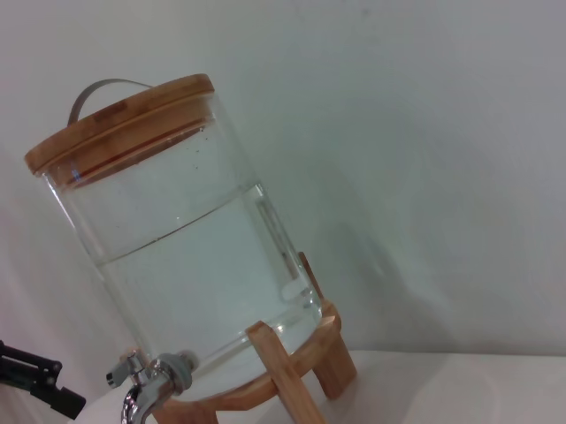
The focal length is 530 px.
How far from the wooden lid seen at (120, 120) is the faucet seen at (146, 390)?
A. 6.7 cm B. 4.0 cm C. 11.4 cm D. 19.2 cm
D

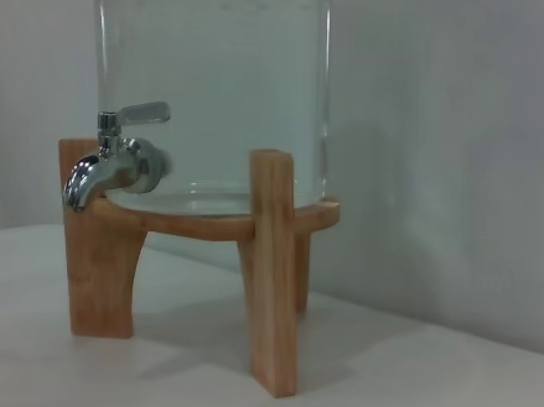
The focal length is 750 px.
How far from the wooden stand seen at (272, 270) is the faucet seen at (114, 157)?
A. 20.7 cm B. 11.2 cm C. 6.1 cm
B

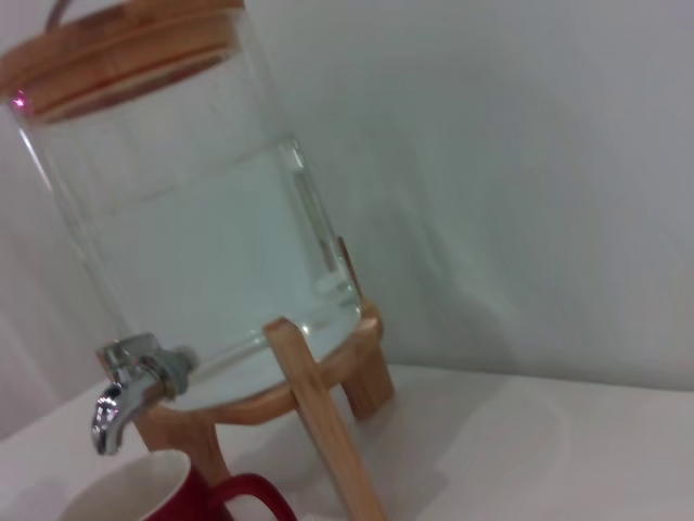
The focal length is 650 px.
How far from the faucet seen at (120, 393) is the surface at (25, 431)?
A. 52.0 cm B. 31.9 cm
A

